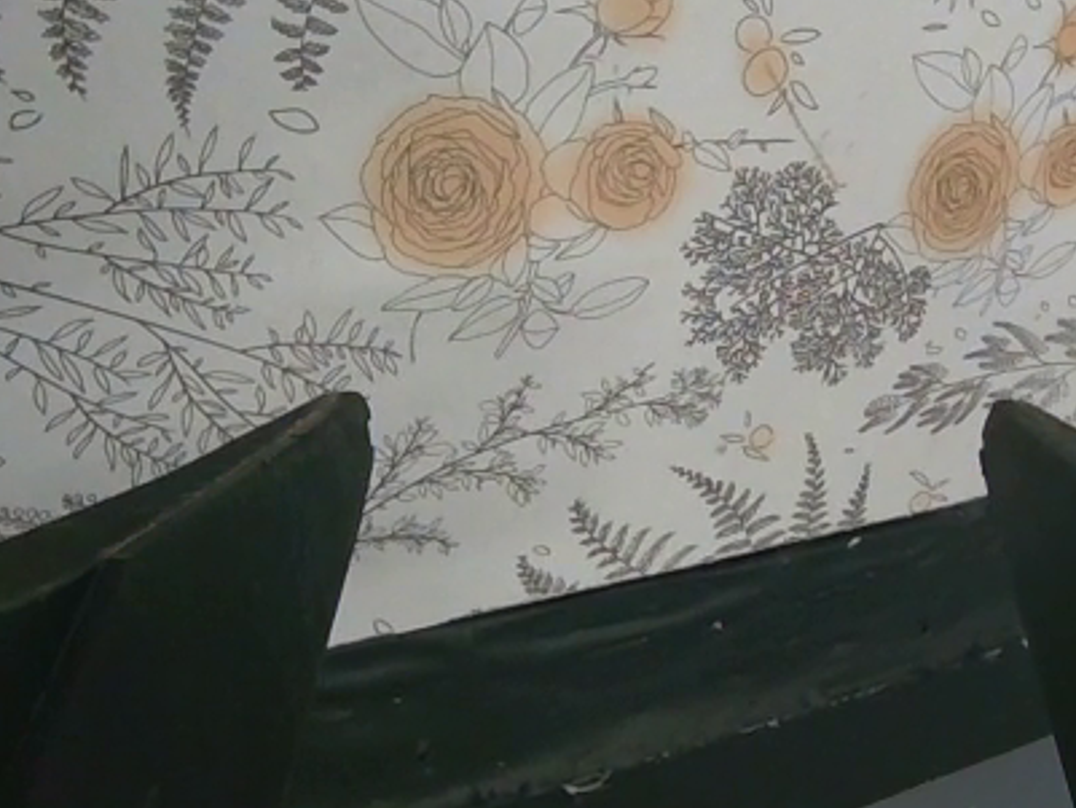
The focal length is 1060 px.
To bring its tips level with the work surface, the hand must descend 101 mm.
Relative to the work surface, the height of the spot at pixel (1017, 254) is 0 mm.
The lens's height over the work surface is 217 mm.
